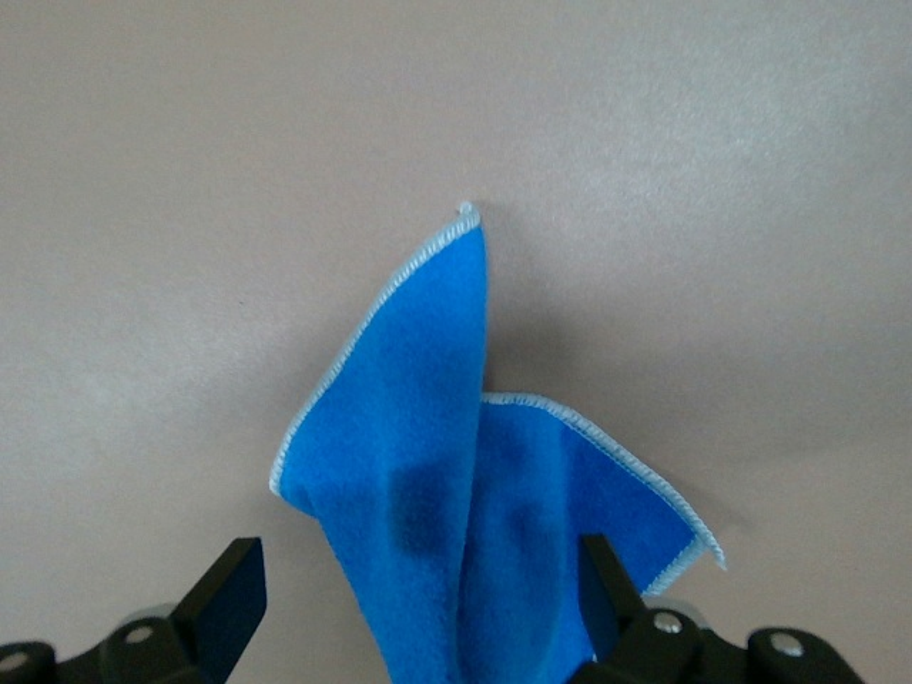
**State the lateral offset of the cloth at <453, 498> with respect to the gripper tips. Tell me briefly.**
Roughly 0.4 inches right for the cloth at <453, 498>.

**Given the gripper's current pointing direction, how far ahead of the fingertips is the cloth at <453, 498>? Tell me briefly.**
Looks like 0.5 inches.

